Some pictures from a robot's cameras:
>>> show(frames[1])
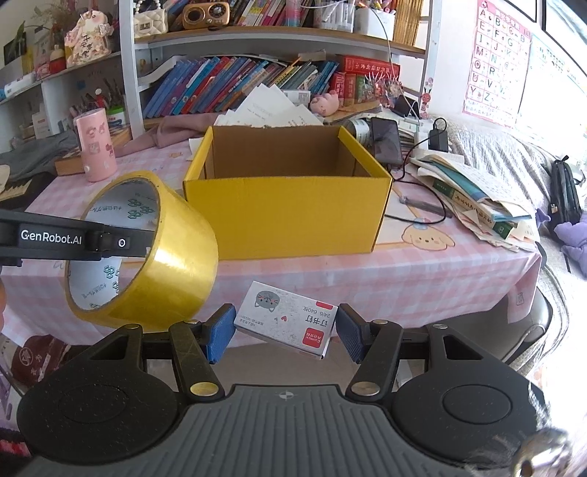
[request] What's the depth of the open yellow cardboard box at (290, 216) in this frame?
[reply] 12.6 inches
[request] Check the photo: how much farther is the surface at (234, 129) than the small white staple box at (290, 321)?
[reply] 12.1 inches
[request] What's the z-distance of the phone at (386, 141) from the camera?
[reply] 24.6 inches
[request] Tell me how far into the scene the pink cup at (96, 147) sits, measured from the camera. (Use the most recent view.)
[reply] 18.9 inches
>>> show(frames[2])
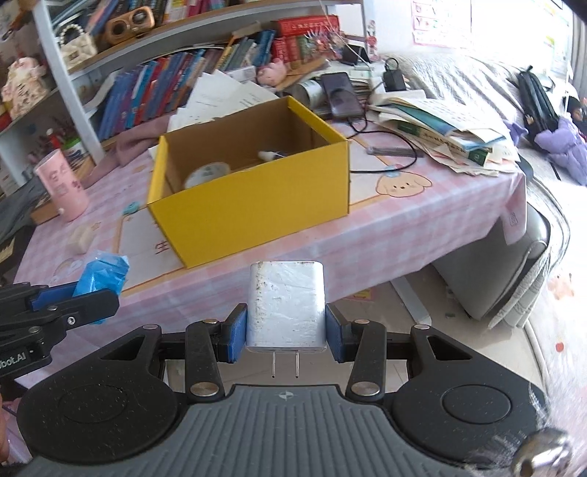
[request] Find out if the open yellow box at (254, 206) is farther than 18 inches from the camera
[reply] nope
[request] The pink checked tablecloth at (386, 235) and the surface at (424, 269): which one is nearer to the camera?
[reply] the pink checked tablecloth at (386, 235)
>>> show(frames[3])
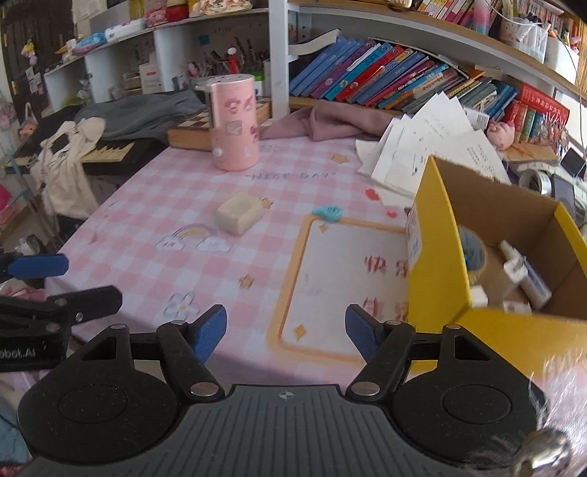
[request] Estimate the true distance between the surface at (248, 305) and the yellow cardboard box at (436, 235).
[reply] 8.0 inches
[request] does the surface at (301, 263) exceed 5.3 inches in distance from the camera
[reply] yep
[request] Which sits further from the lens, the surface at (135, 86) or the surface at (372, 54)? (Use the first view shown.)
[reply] the surface at (372, 54)
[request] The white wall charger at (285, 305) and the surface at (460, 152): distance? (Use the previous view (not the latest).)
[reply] 19.8 inches
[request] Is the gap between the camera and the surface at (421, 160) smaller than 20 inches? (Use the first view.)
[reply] nope
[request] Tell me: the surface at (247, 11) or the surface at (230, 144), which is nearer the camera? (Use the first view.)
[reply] the surface at (230, 144)
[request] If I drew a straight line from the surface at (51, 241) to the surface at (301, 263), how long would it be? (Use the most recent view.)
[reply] 47.8 inches
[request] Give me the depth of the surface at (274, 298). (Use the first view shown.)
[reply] 5.5 inches
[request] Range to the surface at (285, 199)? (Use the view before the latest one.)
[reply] 12.9 inches
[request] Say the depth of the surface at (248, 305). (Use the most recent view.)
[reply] 11.1 inches
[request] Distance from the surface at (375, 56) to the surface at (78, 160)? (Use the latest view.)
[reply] 32.2 inches
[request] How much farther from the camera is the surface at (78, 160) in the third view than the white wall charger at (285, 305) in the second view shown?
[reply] 16.3 inches
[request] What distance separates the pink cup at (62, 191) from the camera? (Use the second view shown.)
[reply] 18.2 inches
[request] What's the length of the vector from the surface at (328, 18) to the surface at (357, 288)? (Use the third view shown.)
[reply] 32.9 inches
